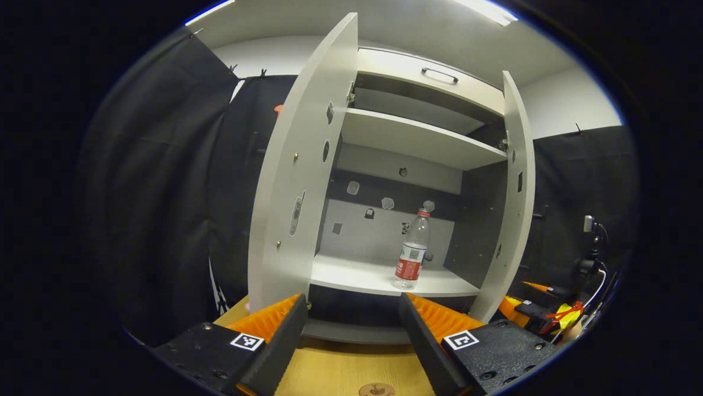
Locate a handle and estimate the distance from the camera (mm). (439, 74), 410 mm
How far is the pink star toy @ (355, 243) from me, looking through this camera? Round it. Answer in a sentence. I can't answer that: there isn't a pink star toy in the photo.
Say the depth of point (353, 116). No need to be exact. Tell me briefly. I'd say 450 mm.
